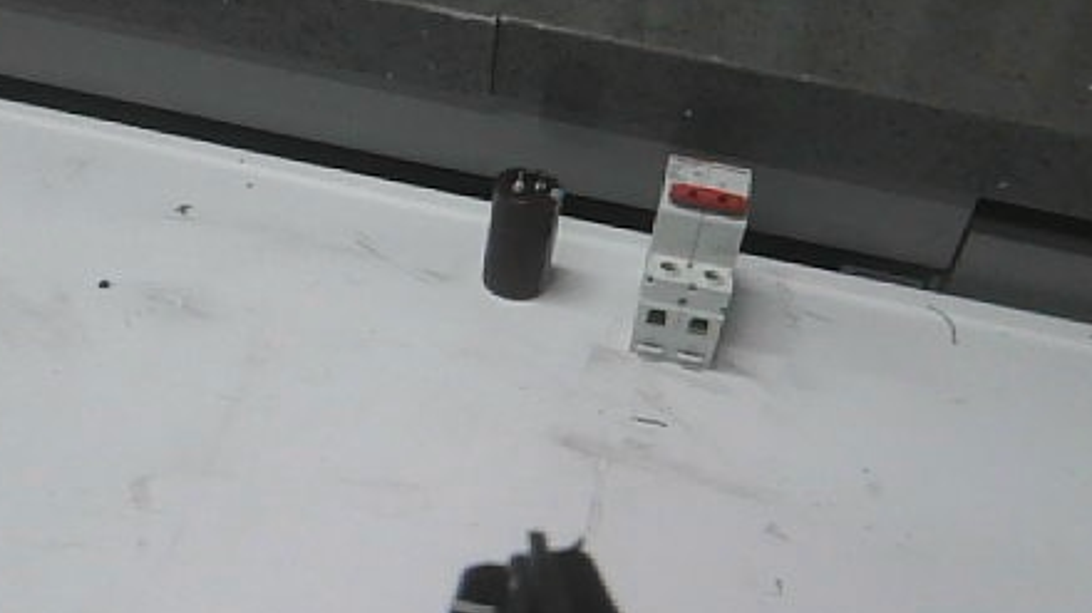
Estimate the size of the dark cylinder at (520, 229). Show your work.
Real size ≈ 5.7 cm
Edges: (510, 296), (531, 168)
Apparent size = √((531 − 510)² + (296 − 168)²) = 130 px
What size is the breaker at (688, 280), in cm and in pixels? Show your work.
Real size ≈ 8.5 cm
Edges: (673, 358), (713, 161)
Apparent size = √((713 − 673)² + (358 − 161)²) = 201 px
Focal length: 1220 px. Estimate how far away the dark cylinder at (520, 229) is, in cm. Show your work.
Depth = focal length × real size ÷ apparent size = 1220 × 5.7 ÷ 130 = 53.5 cm
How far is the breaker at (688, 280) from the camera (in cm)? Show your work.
Depth = focal length × real size ÷ apparent size = 1220 × 8.5 ÷ 201 = 51.6 cm
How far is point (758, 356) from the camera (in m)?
0.526
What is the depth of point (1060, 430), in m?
0.510
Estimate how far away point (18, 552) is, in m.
0.400
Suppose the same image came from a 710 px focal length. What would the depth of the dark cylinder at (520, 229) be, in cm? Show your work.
Depth = focal length × real size ÷ apparent size = 710 × 5.7 ÷ 130 = 31.1 cm
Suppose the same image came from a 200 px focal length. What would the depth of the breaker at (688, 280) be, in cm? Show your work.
Depth = focal length × real size ÷ apparent size = 200 × 8.5 ÷ 201 = 8.5 cm
